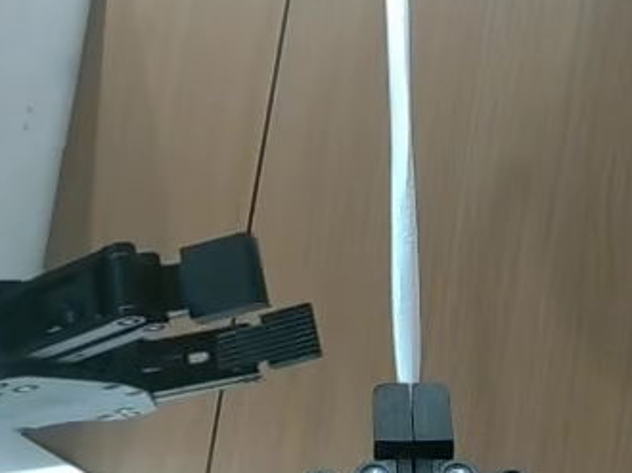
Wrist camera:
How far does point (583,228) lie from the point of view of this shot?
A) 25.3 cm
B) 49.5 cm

B)

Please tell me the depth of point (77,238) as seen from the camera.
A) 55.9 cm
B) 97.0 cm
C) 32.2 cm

B)

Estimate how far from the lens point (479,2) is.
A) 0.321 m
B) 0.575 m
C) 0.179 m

B)

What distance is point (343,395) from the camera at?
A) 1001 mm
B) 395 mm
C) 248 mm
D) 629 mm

D)

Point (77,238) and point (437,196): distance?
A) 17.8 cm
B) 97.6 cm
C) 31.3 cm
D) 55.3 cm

D)

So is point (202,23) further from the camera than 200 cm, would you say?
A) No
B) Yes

A)

